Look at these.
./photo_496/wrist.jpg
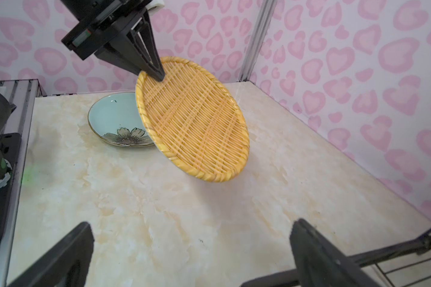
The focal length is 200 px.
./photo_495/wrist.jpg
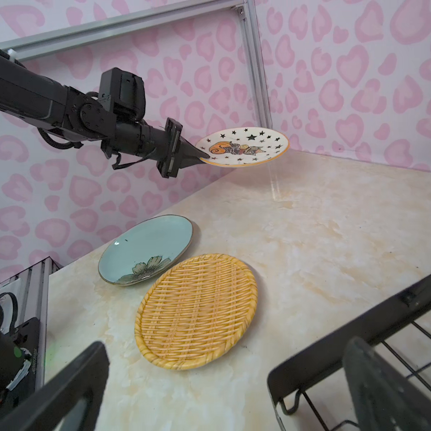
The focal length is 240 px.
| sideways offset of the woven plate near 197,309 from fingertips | Left by 3 cm. |
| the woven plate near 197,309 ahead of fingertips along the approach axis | 19 cm. |
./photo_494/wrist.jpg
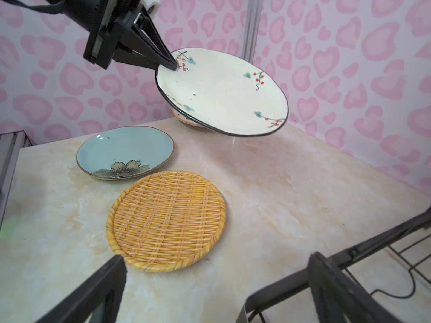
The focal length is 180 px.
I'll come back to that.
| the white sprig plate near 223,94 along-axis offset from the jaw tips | 23 cm. |
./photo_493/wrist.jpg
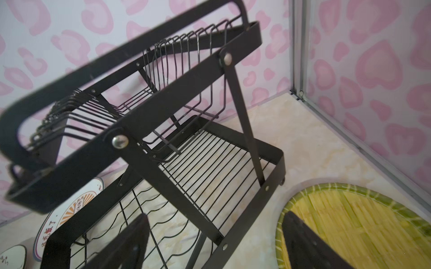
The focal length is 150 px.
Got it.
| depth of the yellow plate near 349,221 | 21 cm. |
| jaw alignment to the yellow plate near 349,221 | Right by 19 cm and down by 10 cm. |
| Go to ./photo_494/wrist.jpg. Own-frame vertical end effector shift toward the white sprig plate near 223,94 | Up. |
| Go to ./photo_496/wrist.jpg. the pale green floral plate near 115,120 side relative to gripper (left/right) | Left. |
